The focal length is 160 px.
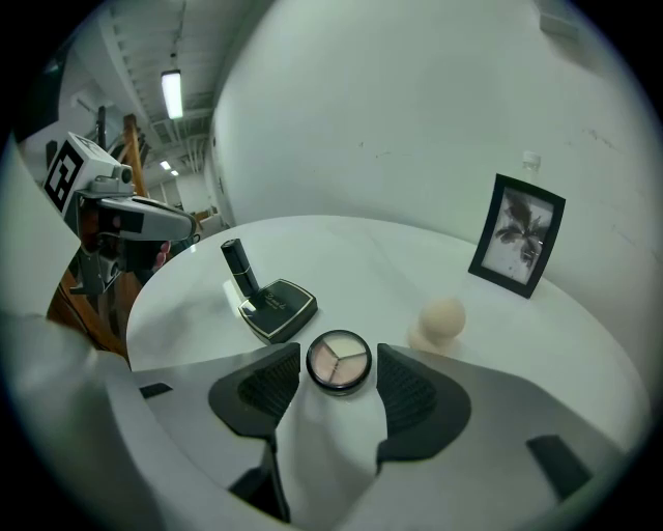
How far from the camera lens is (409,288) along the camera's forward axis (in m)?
0.195

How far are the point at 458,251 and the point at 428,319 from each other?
24.9 cm

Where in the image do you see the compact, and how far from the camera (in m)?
[339,359], 0.106 m

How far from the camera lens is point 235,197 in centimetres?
176.4

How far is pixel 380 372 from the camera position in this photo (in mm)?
87

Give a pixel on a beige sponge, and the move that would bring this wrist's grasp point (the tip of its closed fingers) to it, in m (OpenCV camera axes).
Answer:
(442,319), offset (0.081, -0.016, -0.011)

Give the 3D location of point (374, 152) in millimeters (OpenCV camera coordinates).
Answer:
(108, -330, 387)

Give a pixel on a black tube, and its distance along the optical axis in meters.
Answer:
(241, 269), 0.169 meters

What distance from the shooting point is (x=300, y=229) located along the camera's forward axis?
1.317ft

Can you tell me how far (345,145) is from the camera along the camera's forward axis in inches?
17.36

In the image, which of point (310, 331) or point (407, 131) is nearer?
point (310, 331)

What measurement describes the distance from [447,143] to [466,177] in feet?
0.292

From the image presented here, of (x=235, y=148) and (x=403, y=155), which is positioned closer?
(x=403, y=155)

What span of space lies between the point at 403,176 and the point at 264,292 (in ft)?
1.375

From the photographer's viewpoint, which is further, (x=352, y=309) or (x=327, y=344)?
(x=352, y=309)

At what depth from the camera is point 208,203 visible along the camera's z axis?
4039mm

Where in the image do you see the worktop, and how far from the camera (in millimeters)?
[352,259], 262 millimeters

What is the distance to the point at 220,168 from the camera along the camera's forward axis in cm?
206.3

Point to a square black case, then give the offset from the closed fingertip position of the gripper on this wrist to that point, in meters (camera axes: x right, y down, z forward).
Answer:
[277,308], offset (-0.052, -0.012, 0.041)

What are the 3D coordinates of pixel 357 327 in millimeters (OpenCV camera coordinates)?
(21, 61, 154)

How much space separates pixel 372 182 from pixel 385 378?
1.596 feet

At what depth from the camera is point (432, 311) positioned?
0.346 feet
